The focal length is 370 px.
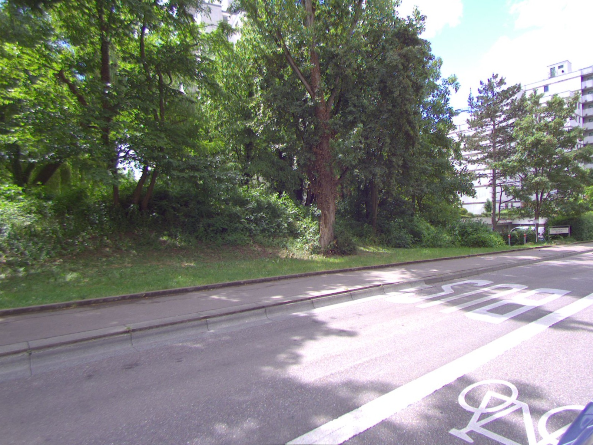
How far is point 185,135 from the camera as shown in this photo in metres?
14.1

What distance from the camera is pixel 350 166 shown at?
41.3 feet

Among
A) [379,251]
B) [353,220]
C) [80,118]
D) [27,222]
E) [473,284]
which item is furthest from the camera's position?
[353,220]

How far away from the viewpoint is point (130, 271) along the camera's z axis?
9.19 meters

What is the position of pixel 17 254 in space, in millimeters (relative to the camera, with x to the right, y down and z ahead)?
(-7254, 801, 9799)

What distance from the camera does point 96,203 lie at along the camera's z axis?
44.7ft

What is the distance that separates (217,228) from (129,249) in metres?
3.31

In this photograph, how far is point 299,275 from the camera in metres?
8.80

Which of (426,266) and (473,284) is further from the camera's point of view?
(426,266)

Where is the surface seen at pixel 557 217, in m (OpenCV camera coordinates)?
(18.82, -0.31, 25.99)

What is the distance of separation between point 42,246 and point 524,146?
26.3m

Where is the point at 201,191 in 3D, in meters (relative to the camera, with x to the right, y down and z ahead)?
(-3.03, -0.97, 11.90)

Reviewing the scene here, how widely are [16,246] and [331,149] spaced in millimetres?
9859

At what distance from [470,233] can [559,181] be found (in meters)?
8.40

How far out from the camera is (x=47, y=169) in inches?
832

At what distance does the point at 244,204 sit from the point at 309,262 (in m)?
6.01

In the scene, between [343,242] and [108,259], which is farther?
[343,242]

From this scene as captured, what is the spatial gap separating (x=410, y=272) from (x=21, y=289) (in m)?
8.53

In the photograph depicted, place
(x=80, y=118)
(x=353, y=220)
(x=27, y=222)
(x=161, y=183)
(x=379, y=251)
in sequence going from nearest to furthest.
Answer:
(x=80, y=118)
(x=27, y=222)
(x=379, y=251)
(x=161, y=183)
(x=353, y=220)

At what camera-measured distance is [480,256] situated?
45.1 feet

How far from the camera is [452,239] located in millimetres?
21212

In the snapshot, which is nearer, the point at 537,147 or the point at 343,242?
the point at 343,242

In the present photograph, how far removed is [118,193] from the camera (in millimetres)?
13688
